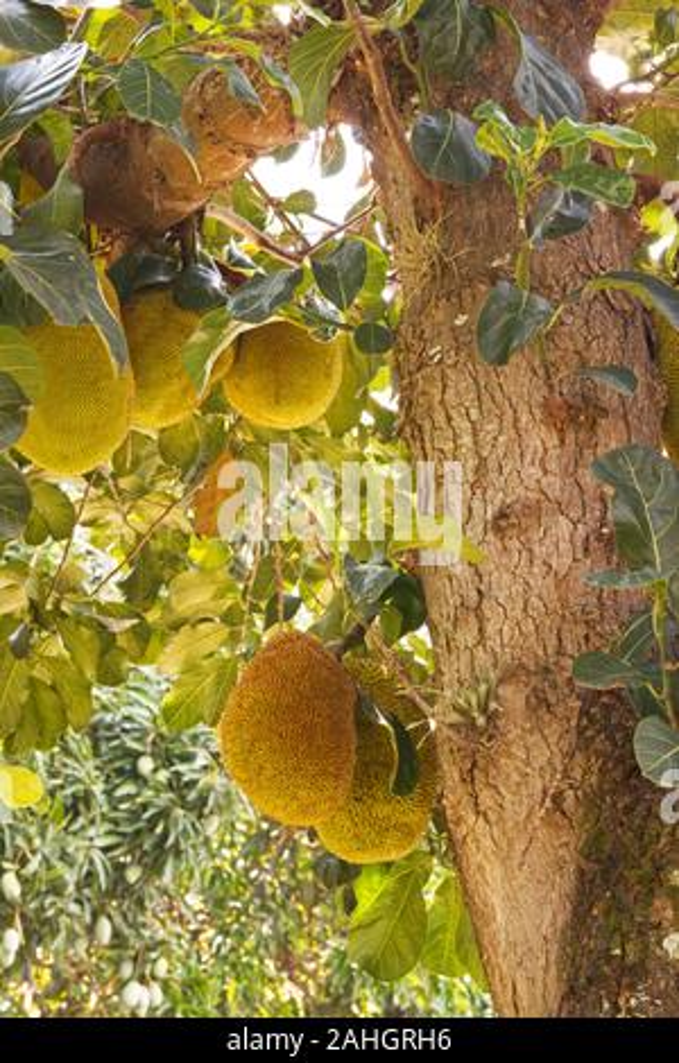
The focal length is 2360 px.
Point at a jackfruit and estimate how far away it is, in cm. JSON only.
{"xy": [374, 781], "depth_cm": 377.7}
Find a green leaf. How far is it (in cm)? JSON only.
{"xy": [390, 917], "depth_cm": 399.1}
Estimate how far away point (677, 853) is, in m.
3.185
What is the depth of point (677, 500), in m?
3.227
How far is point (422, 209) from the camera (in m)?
3.641
